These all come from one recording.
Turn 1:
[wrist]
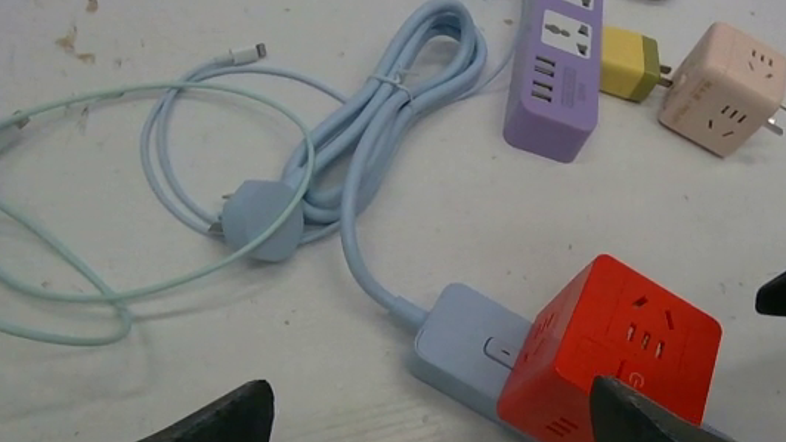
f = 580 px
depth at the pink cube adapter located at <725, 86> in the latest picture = 14.1 in.
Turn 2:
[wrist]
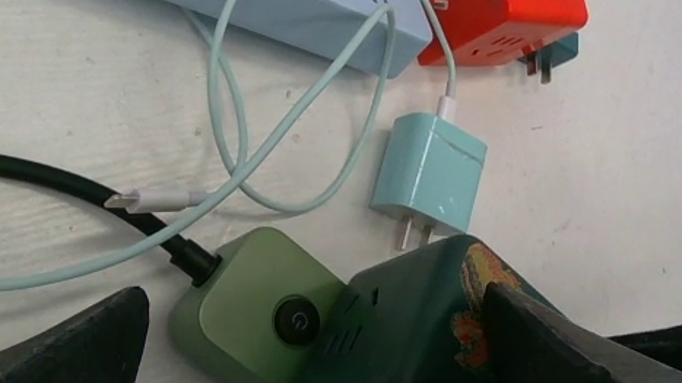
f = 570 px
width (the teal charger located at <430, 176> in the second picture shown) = 1.7 in.
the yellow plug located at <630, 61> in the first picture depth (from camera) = 15.0 in.
